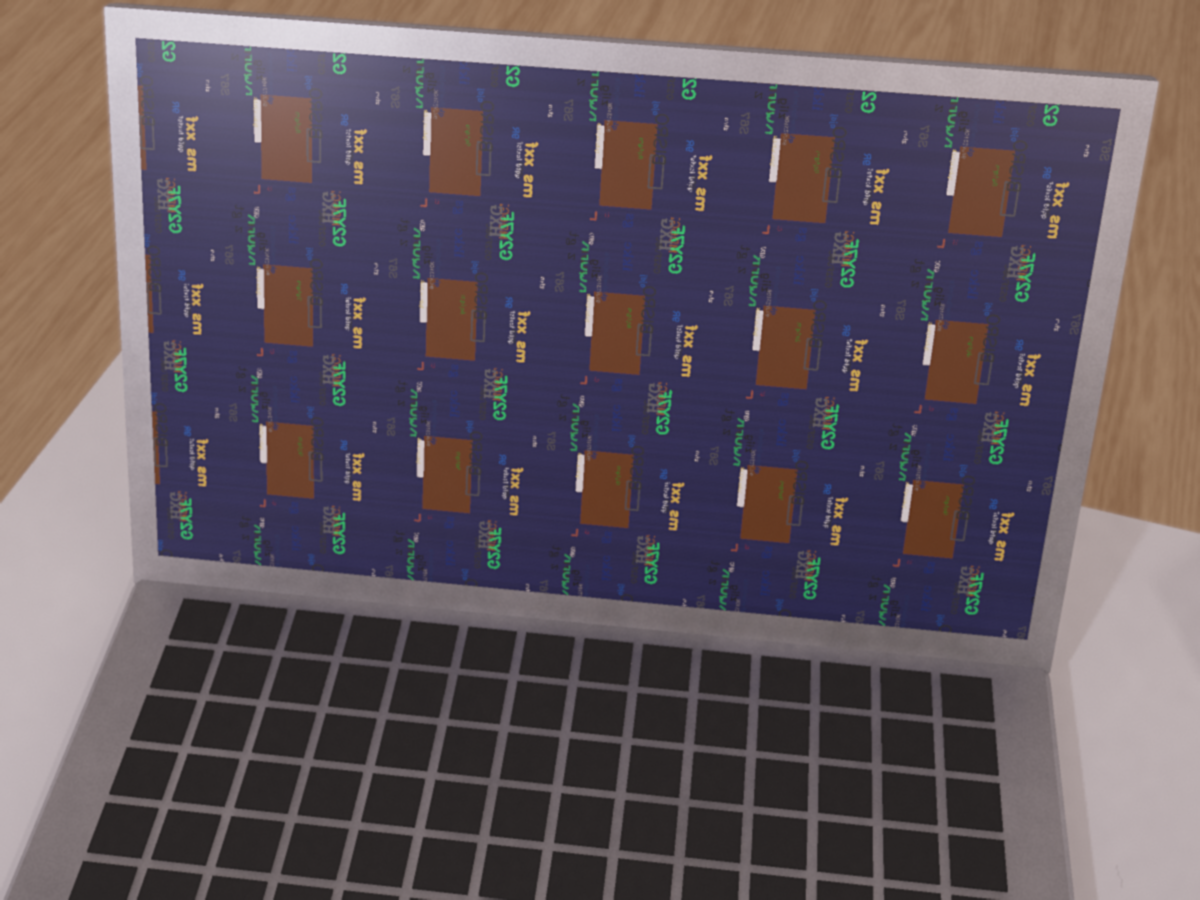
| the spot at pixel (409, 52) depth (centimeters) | 43.4 |
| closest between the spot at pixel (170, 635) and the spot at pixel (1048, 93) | spot at pixel (1048, 93) |
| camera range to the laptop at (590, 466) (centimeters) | 47.1 |
